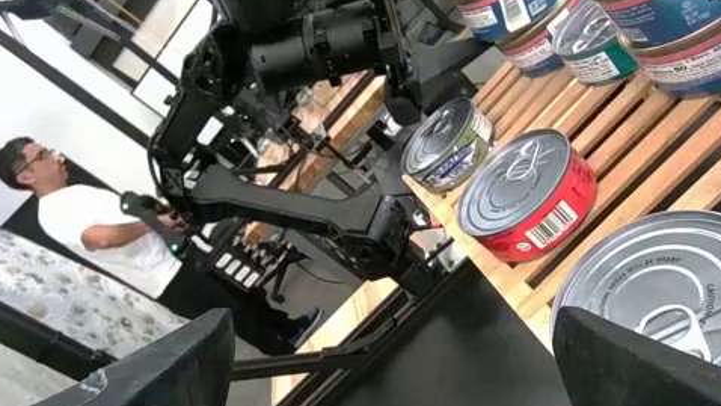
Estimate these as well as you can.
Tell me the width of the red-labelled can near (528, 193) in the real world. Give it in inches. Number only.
3.0
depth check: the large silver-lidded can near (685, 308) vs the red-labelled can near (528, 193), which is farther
red-labelled can
